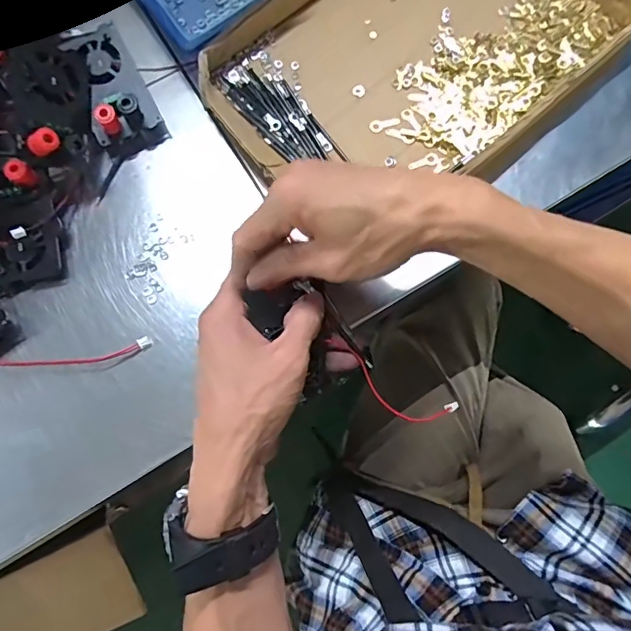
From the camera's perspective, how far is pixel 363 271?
0.27m

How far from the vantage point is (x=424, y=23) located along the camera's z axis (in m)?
0.42

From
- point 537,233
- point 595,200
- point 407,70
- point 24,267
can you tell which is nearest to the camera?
point 537,233

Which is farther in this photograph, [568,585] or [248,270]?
[568,585]

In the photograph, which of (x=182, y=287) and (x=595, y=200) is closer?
(x=182, y=287)

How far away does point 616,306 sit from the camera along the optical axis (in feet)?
0.90

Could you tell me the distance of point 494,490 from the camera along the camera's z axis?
469 millimetres

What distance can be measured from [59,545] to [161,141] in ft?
1.92

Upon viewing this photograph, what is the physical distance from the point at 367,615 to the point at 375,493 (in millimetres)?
103

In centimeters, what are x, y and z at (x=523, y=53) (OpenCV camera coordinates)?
(17.8, -22.4, 40.3)

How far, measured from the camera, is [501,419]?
0.52 meters

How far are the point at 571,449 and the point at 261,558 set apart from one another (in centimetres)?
38.8

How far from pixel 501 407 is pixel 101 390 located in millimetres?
410

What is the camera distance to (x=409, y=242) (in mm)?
261

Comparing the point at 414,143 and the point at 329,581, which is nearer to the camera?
the point at 414,143

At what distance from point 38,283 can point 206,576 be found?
0.25 m

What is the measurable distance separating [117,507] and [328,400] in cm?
41.2

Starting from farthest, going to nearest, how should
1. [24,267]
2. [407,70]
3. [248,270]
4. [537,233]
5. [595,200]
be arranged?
[595,200], [407,70], [24,267], [248,270], [537,233]

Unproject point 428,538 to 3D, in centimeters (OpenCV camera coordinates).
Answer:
(10.3, 20.3, 43.0)

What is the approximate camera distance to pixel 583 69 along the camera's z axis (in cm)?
37.5

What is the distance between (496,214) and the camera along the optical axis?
25.7 centimetres

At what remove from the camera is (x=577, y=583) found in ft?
1.27

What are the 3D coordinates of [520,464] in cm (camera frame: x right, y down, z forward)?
(20.5, 15.0, 47.3)
